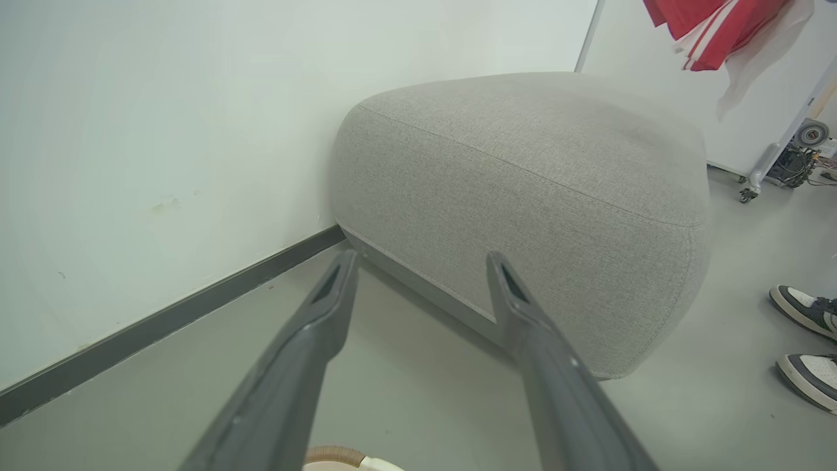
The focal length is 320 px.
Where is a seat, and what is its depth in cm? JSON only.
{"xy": [523, 163], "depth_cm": 37.6}
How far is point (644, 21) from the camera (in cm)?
121.0
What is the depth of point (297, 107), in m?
0.492
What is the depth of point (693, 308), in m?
0.724
